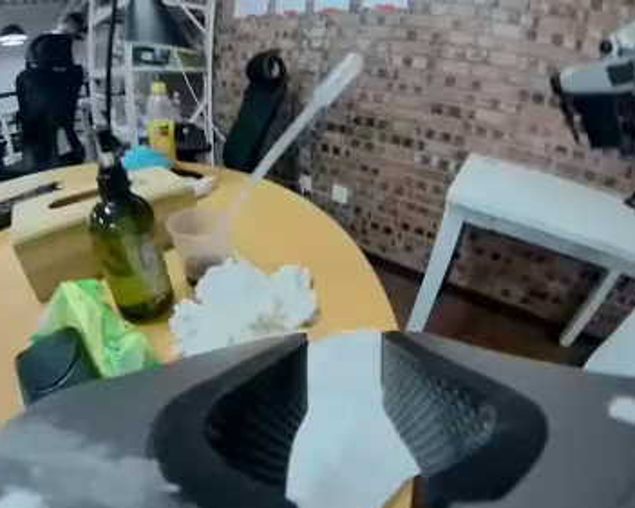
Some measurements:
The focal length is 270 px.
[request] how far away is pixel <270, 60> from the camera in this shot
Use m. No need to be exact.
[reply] About 1.02 m.
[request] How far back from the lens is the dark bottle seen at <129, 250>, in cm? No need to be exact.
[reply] Looks like 22 cm.
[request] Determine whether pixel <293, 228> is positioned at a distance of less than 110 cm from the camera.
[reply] yes
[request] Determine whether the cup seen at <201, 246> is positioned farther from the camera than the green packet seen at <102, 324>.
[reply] yes
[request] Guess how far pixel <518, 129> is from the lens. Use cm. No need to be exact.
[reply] Around 85 cm.
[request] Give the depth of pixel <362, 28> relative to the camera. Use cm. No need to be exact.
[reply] The depth is 99 cm.
